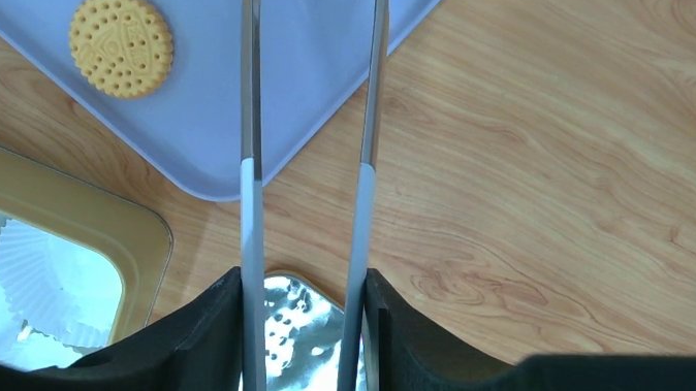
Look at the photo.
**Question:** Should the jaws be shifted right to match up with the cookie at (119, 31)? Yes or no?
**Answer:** No.

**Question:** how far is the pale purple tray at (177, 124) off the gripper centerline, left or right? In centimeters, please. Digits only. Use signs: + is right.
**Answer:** -7.0

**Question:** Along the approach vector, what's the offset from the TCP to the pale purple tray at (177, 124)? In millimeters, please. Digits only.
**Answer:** 104

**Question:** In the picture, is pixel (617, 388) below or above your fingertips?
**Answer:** Below.

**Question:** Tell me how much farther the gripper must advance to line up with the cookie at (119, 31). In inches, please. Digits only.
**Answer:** 4.7

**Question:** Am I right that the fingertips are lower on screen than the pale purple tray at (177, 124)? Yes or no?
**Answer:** Yes.

